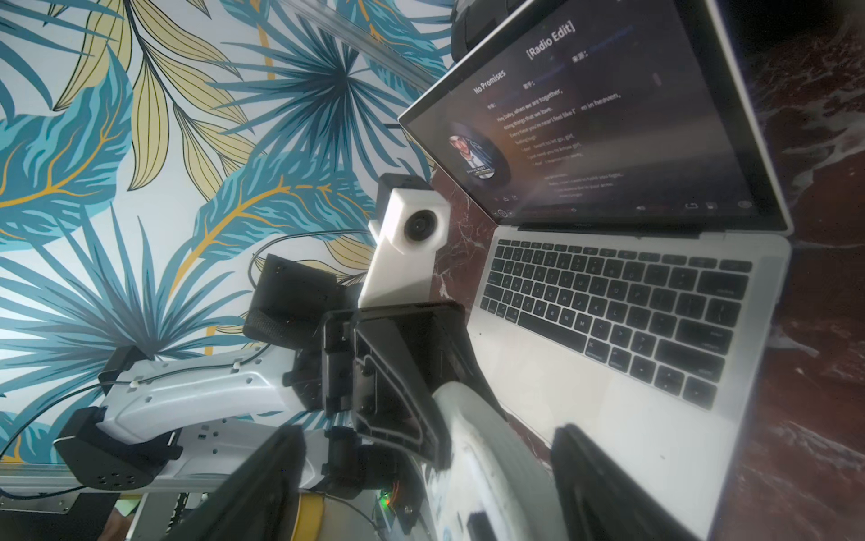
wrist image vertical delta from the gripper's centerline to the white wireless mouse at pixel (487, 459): Down: 1.3 cm
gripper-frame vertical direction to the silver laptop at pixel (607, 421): Down
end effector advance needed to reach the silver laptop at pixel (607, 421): 11.9 cm
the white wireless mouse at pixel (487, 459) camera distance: 10.3 cm
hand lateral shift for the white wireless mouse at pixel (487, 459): Right: 2.1 cm
